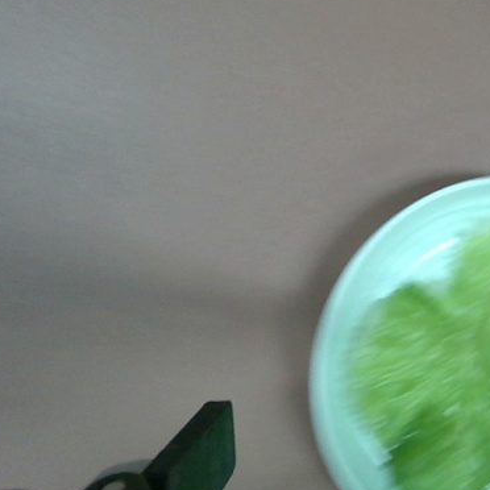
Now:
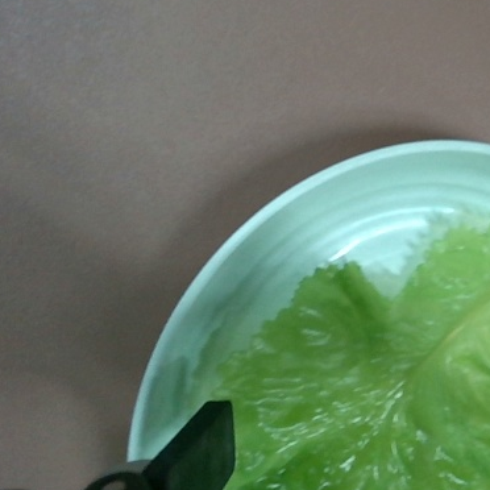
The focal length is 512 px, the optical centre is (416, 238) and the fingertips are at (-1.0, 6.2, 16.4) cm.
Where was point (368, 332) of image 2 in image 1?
[436, 322]
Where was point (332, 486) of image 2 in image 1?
[444, 426]
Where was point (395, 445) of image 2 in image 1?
[480, 389]
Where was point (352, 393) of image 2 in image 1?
[439, 363]
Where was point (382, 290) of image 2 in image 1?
[437, 293]
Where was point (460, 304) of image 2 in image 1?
out of view
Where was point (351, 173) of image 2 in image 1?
[396, 226]
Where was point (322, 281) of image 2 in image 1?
[397, 299]
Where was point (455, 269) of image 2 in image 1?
[480, 264]
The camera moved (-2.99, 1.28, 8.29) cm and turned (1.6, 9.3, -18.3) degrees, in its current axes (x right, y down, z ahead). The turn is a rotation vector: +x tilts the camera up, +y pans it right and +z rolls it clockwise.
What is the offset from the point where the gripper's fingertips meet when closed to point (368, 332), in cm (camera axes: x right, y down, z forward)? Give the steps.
Same point in image 1: (436, 322)
Lens distortion: small
Without the rotation = (436, 322) rotated by (-1.6, -9.3, 18.3) degrees = (324, 326)
Disparity in x = 324 - 368 = -44 px
Pixels from centre = 324 - 416 = -92 px
Depth = (focal length * move right - pixels from centre * move ahead) / disparity = (512 * (-2.99) - (-92) * 8.29) / (-44) = (-1530.88 - (-762.68)) / (-44) = -768.2 / (-44) = 17.5 cm
Right of the camera = (x - centre x) * depth / focal length = (368 - 416) * 17.5 / 512 = -1.6 cm
Down from the camera = (y - centre y) * depth / focal length = (332 - 238) * 17.5 / 512 = 3.2 cm
Offset = (right, down, depth) - fingertips = (-1.6, 3.2, 17.5) - (-1.0, 6.2, 16.4) = (-0.6, -3.0, 1.1) cm
Between the fingers? no
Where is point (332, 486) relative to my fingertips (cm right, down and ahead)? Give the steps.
Same point in image 1: (444, 426)
Lens distortion: small
Without the rotation = (444, 426) rotated by (-1.6, -9.3, 18.3) degrees = (297, 431)
Disparity in y = 431 - 486 = -55 px
Pixels from centre = 431 - 238 = 193 px
Depth = (focal length * move down - pixels from centre * move ahead) / disparity = (512 * 1.28 - 193 * 8.29) / (-55) = (655.36 - 1599.97) / (-55) = -944.61 / (-55) = 17.2 cm
Right of the camera = (x - centre x) * depth / focal length = (332 - 416) * 17.2 / 512 = -2.8 cm
Down from the camera = (y - centre y) * depth / focal length = (486 - 238) * 17.2 / 512 = 8.3 cm
Offset = (right, down, depth) - fingertips = (-2.8, 8.3, 17.2) - (-1.0, 6.2, 16.4) = (-1.8, 2.1, 0.8) cm
Between the fingers? no
